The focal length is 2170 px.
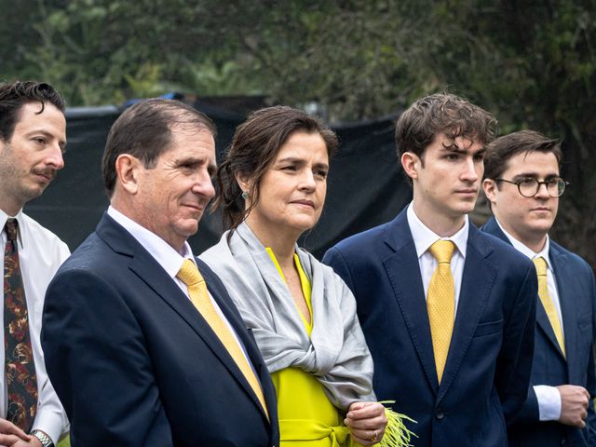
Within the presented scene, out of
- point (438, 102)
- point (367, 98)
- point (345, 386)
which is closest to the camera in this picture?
point (345, 386)

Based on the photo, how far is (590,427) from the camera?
931 centimetres

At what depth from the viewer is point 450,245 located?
8.14m

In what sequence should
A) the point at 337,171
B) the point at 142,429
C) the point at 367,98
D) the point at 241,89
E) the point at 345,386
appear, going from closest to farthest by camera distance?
1. the point at 142,429
2. the point at 345,386
3. the point at 337,171
4. the point at 367,98
5. the point at 241,89

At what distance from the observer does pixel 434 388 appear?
7730mm

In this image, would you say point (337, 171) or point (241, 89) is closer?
point (337, 171)

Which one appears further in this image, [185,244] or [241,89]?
[241,89]

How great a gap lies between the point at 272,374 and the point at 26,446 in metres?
0.86

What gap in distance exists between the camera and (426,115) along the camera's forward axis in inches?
327

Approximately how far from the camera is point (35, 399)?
745cm

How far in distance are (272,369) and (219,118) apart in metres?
5.77

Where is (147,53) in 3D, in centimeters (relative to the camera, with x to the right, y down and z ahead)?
(-187, -211, 2702)

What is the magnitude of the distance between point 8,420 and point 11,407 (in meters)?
0.04

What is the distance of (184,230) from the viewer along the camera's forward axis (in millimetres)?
6047

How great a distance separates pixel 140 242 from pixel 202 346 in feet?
1.32

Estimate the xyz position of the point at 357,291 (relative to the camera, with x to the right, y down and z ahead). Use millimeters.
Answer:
(219, 250, 8047)

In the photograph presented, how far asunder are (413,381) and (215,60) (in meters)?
20.6

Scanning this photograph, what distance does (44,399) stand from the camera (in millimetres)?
7500

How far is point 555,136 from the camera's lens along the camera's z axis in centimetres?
1706

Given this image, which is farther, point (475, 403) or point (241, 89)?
point (241, 89)

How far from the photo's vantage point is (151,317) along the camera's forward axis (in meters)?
5.61

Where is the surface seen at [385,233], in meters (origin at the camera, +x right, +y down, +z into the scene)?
(0.33, 0.04, 8.31)

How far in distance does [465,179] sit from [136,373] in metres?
2.85
